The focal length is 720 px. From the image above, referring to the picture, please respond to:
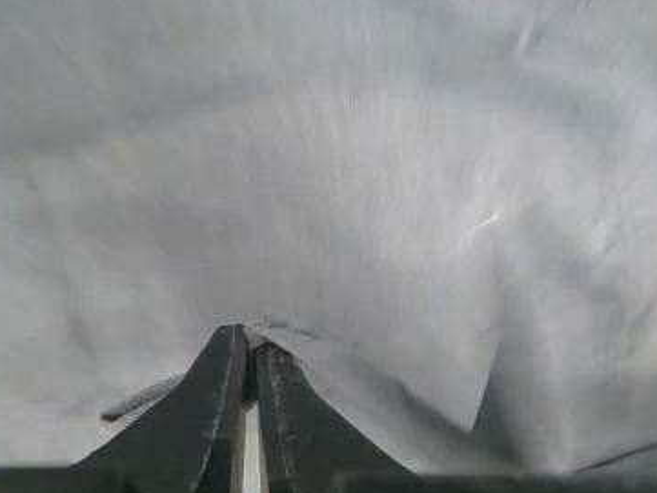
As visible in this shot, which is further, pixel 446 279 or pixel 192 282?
pixel 446 279

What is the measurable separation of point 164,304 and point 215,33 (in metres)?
0.097

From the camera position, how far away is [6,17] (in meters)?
0.204

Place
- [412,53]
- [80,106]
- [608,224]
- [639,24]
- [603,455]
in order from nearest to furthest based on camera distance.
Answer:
[80,106], [412,53], [639,24], [608,224], [603,455]

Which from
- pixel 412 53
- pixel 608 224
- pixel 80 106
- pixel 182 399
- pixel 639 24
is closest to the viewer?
pixel 182 399

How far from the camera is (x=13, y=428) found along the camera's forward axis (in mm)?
257

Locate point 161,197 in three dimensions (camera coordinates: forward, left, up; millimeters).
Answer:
(240, 57, 17)

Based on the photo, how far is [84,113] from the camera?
222 mm

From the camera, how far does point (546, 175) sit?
28.4 cm

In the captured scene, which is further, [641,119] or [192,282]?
[641,119]

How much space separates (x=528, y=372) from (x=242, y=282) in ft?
0.461

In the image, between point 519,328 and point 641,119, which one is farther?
point 519,328

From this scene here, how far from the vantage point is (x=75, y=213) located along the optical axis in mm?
233

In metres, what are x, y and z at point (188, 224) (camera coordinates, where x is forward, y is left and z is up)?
(0.247, 0.049, 0.008)

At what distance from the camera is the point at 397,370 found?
0.301 meters

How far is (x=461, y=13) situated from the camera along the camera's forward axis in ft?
0.810

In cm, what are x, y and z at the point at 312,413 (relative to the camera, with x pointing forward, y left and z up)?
(9.7, 0.2, -2.3)

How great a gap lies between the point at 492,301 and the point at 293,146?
11.1 cm

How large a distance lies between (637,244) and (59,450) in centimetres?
25.0

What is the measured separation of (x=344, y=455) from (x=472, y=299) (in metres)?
0.222

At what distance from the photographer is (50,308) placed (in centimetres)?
24.3

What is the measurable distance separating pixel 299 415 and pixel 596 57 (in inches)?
8.66

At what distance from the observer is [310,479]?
0.074 m
